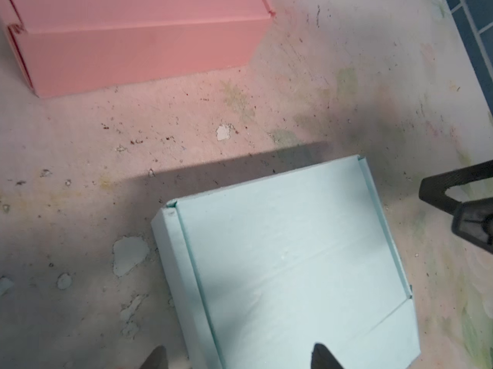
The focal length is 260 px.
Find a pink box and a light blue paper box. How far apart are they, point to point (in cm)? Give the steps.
Pink box: pixel (105, 21), depth ≈ 12.1 cm
Light blue paper box: pixel (282, 262), depth ≈ 13.9 cm
Offset in the image plane ≈ 13.9 cm
Depth offset = 13.9 - 12.1 = 1.8 cm
Total distance = sqrt(offset in the image plane^2 + depth offset^2) = sqrt(13.9^2 + 1.8^2) = 14.0 cm
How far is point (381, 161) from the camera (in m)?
0.275
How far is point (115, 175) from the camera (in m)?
0.150
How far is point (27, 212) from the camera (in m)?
0.128
